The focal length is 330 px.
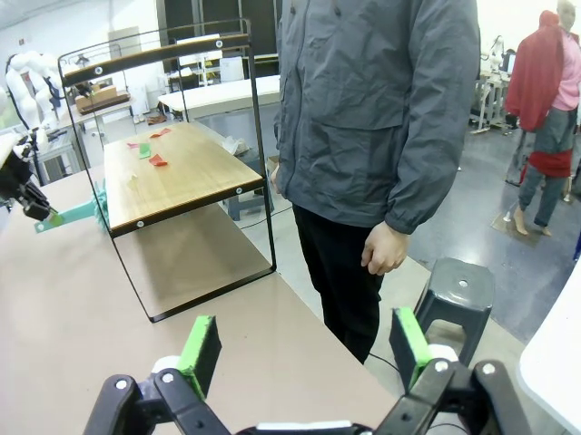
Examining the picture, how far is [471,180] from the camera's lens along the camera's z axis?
2.57 metres

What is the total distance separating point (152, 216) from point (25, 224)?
65.2 cm

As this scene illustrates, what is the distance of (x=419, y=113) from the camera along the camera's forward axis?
44.7 centimetres

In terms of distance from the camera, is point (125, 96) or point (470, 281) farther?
point (125, 96)

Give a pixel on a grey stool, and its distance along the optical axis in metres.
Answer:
[458, 290], 1.024 metres

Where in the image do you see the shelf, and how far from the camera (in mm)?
(182,167), 471 mm

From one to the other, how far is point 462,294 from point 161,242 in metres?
0.96

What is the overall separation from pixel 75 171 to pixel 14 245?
1777 mm

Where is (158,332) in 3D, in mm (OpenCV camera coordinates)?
(-184, 147, 413)

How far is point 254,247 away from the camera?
0.57 metres

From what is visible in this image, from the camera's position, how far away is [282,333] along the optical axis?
40.8 centimetres

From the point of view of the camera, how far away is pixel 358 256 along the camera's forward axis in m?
0.71

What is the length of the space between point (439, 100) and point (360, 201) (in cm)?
25.2

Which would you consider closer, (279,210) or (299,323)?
(299,323)

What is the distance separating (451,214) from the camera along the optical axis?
2128mm

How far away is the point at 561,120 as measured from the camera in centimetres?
139.3

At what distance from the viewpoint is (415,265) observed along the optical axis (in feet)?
5.58

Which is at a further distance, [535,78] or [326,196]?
[535,78]

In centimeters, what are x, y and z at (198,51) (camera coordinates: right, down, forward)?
(-9.6, -18.2, 29.6)
